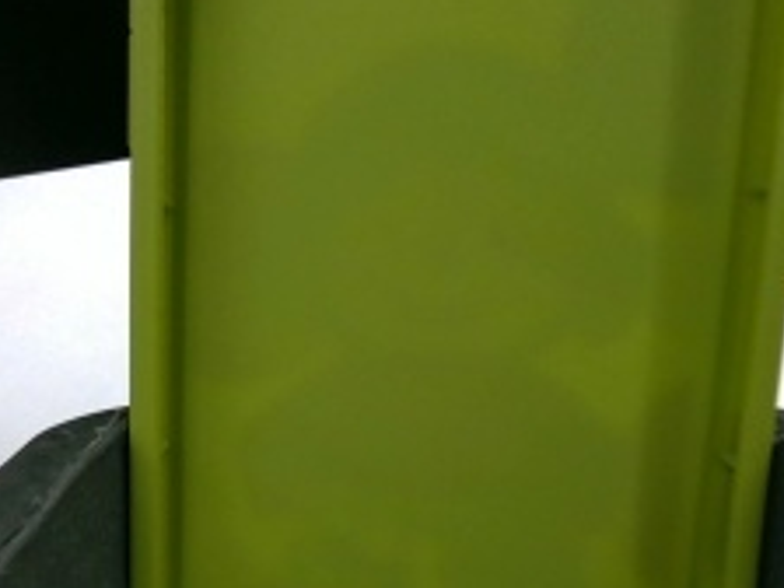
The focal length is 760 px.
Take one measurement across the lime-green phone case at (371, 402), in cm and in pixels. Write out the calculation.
Real size: about 7.0 cm
Edge pixels: (134, 402), (771, 402)
Apparent size = 771 - 134 = 637 px
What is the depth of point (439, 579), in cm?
9.4
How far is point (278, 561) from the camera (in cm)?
9.4
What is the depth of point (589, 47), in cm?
9.7
